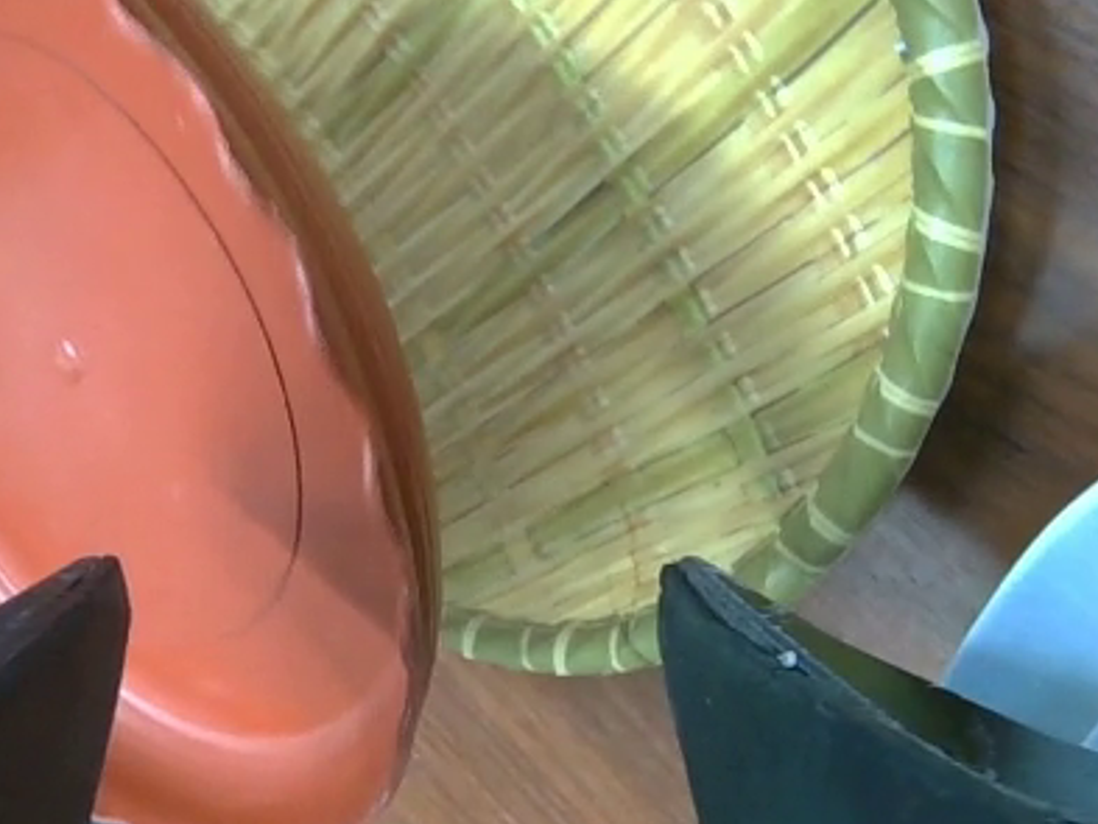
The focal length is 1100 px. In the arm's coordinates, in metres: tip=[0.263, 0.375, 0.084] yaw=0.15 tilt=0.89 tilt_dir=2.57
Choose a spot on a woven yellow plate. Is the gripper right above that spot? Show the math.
Woven yellow plate: at (618, 37)
Going straight down, the gripper lands at: (386, 579)
Gap right in the picture ≈ -0.005 m (as if seen from straight overhead; perspective puts the point's pixel right of the landing spot)
Gap up in the picture ≈ 0.070 m
Picture right, in the arm's axes = (cos(yaw), sin(yaw)) = (cos(0.15), sin(0.15)) = (0.989, 0.149)
Picture up, in the arm's axes = (-sin(yaw), cos(yaw)) = (-0.149, 0.989)
Move = gap right × picture right + gap up × picture up = -0.005 × (0.989, 0.149) + 0.070 × (-0.149, 0.989) = (-0.015, 0.068) m
New position = tip + move = (0.263, 0.375) + (-0.015, 0.068) = (0.248, 0.443) m
Length of the move = √((-0.015)² + 0.068²) = 0.070 m
Lined up (within 0.02 m)? 0.070 ≥ 0.02, so no
